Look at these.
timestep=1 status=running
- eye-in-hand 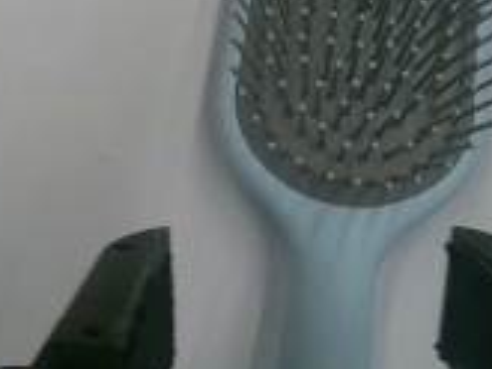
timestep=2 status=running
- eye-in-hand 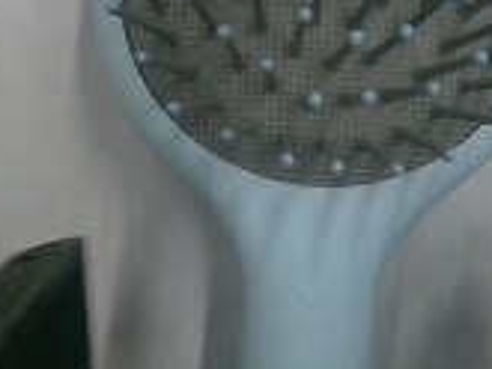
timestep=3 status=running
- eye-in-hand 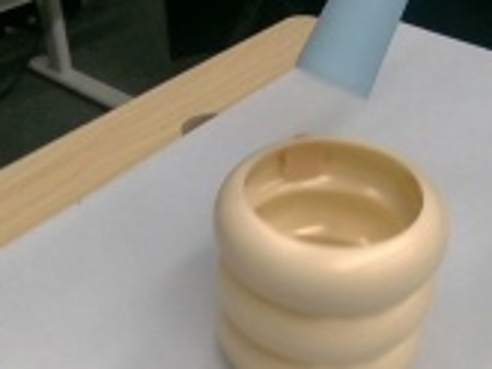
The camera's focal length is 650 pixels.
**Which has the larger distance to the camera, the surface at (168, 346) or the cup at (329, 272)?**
The surface at (168, 346)

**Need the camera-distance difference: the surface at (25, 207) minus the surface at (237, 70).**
-0.168 metres

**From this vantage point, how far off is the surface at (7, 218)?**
0.451 metres

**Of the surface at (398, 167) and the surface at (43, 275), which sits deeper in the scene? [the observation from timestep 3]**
The surface at (43, 275)

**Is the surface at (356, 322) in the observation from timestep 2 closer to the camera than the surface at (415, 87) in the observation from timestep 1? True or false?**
True

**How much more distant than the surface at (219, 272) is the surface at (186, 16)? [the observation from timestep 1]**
0.026 metres

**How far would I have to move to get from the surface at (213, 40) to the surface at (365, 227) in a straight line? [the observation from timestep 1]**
0.076 metres

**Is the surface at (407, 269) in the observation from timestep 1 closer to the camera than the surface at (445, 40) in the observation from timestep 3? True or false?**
True

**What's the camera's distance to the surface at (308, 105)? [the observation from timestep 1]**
0.164 metres

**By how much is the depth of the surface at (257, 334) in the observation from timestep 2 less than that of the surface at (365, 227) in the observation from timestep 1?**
0.071 metres

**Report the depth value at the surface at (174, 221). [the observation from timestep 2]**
0.116 metres

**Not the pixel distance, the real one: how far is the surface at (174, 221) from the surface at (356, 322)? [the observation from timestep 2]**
0.040 metres

